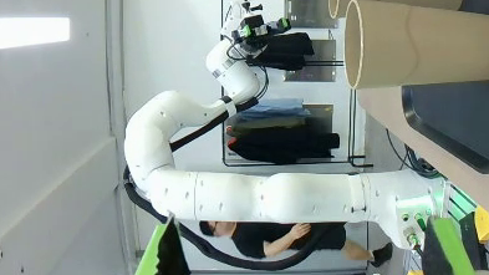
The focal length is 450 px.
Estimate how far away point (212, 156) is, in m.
4.30
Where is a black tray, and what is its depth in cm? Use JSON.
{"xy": [469, 118], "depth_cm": 50.9}
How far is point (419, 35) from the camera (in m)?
0.39
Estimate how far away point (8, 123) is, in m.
2.24
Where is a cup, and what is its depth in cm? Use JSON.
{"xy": [397, 44], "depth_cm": 38.9}
